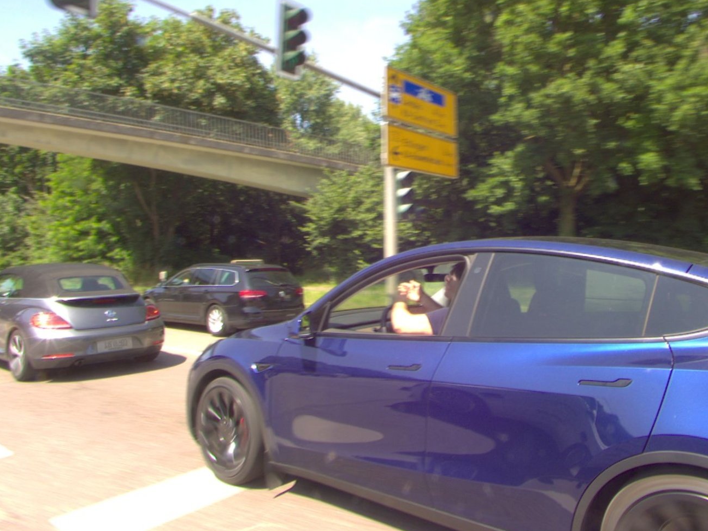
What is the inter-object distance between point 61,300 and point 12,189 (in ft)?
121

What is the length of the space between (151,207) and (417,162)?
66.2ft

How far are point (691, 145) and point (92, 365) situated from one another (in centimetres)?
1651

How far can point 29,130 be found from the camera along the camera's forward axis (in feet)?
64.7

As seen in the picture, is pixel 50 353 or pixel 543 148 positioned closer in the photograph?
pixel 50 353

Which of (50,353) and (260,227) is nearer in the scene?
(50,353)

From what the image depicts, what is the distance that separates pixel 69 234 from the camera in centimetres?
3072

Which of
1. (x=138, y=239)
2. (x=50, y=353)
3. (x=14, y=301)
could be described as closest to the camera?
(x=50, y=353)

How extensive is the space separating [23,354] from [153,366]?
61.2 inches

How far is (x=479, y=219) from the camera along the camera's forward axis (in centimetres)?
2191

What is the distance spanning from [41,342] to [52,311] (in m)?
0.40

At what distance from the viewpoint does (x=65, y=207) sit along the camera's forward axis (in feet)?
104

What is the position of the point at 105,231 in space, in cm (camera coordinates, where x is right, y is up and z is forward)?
(-1388, 187, 3192)

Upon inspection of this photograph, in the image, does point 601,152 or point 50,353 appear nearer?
point 50,353

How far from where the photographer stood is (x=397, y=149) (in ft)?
42.5

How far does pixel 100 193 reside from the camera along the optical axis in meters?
30.3

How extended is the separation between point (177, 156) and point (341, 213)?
6.77 meters

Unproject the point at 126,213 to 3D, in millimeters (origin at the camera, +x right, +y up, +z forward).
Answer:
(-11043, 2442, 27666)

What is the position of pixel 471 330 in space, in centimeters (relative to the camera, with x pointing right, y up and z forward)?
(61, -32, 274)

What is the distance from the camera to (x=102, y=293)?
757 centimetres

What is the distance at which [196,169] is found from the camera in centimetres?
2239

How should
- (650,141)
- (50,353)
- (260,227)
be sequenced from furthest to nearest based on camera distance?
(260,227)
(650,141)
(50,353)

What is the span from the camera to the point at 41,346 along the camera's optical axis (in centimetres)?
695
